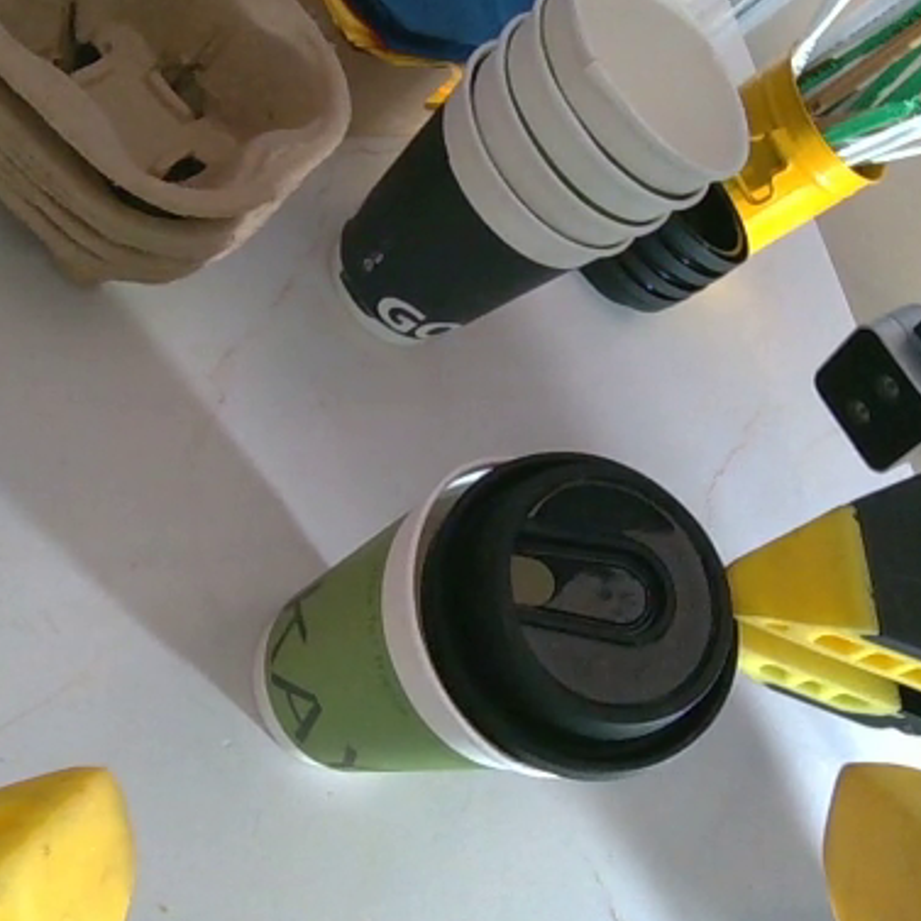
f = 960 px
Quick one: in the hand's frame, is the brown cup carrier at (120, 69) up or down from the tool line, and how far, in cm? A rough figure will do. 5 cm up
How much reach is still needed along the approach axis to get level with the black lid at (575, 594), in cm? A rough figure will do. About 14 cm
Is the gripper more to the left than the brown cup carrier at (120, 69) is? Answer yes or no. No
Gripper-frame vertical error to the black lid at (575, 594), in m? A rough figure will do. 0.07 m down
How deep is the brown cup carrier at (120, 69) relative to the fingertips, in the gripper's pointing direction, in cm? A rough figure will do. About 27 cm
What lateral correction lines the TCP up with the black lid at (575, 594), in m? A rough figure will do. 0.03 m right
